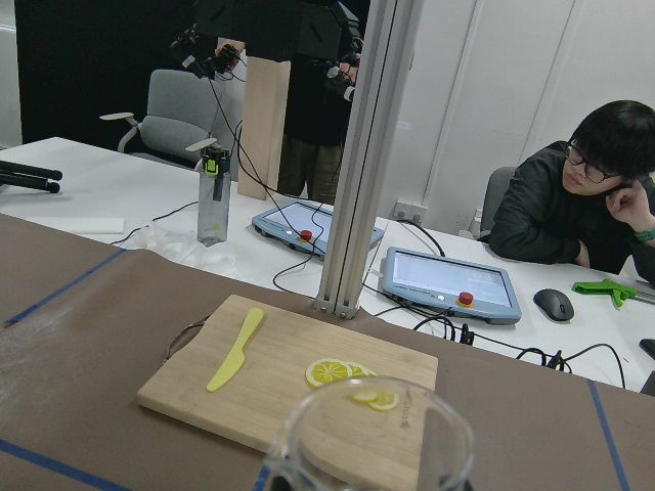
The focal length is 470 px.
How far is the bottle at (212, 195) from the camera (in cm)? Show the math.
Real span ≈ 6.8 cm
Edge pixels: (198, 195), (229, 197)
Span in pixels = sqrt((229 - 198)^2 + (197 - 195)^2) = 31 px
Distance = focal length * real span / span in pixels = 470 * 6.8 / 31 = 103.1 cm
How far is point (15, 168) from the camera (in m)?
1.168
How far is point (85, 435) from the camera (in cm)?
50.1
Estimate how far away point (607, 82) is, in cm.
222.4
